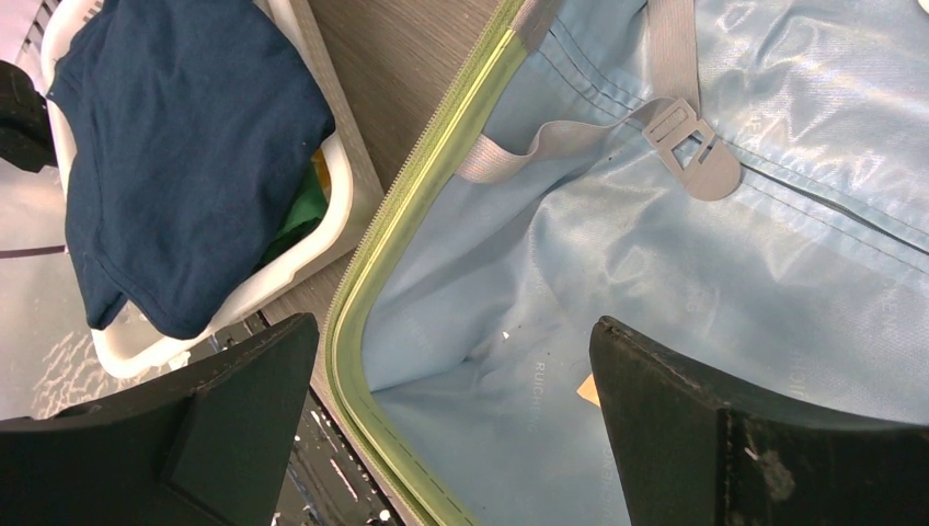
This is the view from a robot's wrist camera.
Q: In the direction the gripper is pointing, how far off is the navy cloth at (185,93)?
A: 17.7 cm
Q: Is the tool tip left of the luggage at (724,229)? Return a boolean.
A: true
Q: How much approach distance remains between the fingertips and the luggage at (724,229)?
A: 10.1 cm
